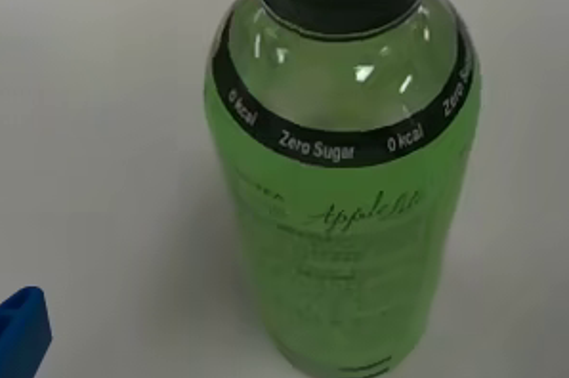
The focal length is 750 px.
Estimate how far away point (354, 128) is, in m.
0.145
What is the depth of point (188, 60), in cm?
36.6
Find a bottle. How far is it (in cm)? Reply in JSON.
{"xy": [340, 117], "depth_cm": 14.5}
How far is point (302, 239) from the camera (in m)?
0.174
